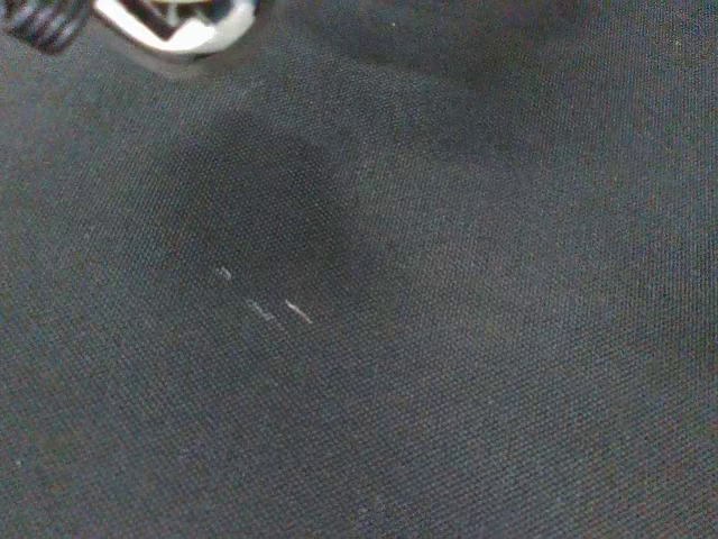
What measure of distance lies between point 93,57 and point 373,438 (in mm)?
94

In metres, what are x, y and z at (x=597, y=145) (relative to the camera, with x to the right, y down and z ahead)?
(0.047, -0.025, 0.137)

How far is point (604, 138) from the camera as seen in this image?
138 mm

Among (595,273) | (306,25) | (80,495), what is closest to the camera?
(80,495)

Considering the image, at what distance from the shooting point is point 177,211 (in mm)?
124

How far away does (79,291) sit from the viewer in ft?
0.381

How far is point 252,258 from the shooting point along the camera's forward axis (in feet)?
0.397

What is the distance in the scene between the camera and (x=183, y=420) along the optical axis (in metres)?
0.108

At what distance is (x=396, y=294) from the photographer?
12.0 cm

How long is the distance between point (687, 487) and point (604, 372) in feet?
0.070

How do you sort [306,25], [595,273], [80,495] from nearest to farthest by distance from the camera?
1. [80,495]
2. [595,273]
3. [306,25]

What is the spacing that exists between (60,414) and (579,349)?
0.085 meters

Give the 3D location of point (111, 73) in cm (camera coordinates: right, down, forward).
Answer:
(-5.0, -3.9, 13.7)

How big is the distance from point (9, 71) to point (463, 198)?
9.2 cm

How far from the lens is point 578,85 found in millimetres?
144

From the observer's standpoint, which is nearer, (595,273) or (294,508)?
(294,508)

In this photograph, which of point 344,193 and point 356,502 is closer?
point 356,502

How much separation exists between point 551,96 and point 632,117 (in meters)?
0.017

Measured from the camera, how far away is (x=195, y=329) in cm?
11.4

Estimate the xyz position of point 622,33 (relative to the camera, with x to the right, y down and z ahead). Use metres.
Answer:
(0.057, -0.052, 0.151)

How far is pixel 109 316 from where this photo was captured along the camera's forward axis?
0.114m

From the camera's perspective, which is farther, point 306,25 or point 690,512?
point 306,25

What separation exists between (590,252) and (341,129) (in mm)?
53
